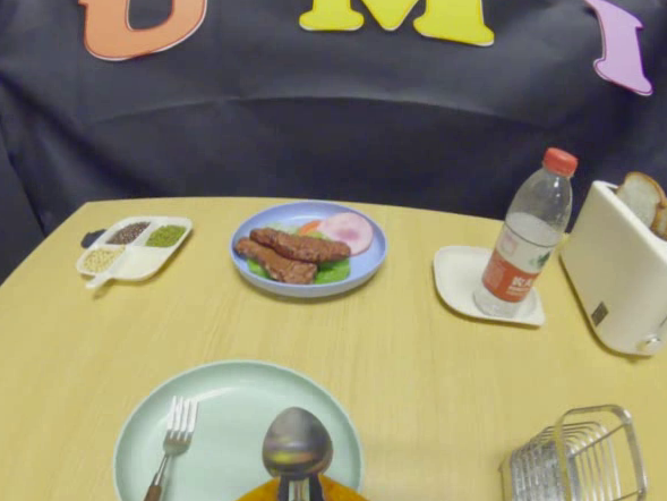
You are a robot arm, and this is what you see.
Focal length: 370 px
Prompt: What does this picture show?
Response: It shows a wooden table laid out with food, dishes, a bottle, a toaster and utensils, seen from a robot or gripper camera.

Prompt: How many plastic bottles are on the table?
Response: One bottle

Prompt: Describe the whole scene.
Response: A light wooden table is set with plates, food and kitchen items in front of a dark cloth backdrop with colorful letters on it. Toward the back are a divided white dish, a plate of meat and greens, a plastic bottle on a white dish, and a white toaster holding bread. Nearer the camera are a green plate with a fork, a spoon-like utensil and a metal wire rack.

Prompt: Guess how far the pale-green plate @ (225, 416) is from the lens.
Response: Its depth is about 279 millimeters.

Prompt: In this image, which is closer: the spot at (162, 323) or the spot at (151, 71)?
Response: The spot at (162, 323) is nearer the lens.

Prompt: I need to know if the spot at (157, 144) is closer than 1000 millimeters to the camera. Answer yes or no.
Response: yes

